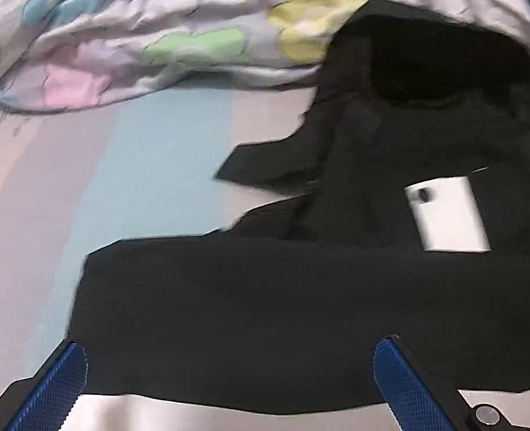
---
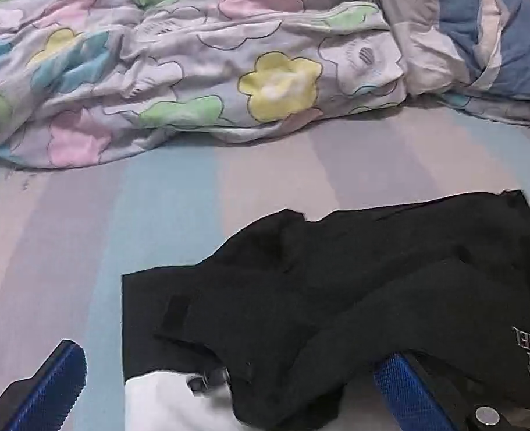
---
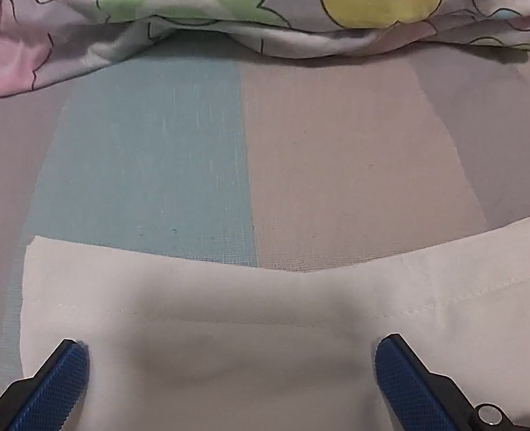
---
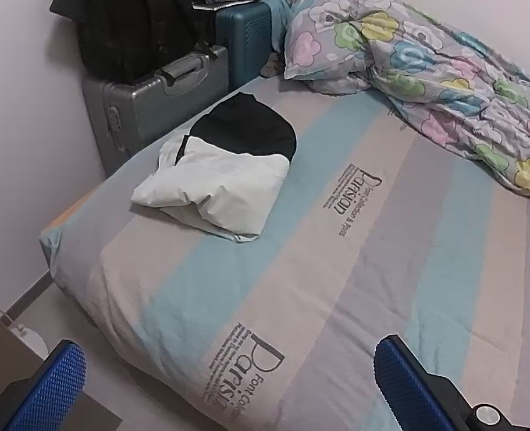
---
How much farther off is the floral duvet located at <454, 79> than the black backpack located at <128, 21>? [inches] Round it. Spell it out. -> six inches
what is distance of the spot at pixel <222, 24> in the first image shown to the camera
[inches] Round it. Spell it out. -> fifteen inches
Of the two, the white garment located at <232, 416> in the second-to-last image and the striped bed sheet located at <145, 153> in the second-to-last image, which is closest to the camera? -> the white garment
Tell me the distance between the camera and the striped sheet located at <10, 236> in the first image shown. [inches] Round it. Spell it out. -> twelve inches
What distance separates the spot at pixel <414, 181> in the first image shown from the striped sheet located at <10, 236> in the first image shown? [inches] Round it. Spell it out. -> fifteen inches
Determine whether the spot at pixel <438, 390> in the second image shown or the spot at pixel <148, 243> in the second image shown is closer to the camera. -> the spot at pixel <438, 390> in the second image shown
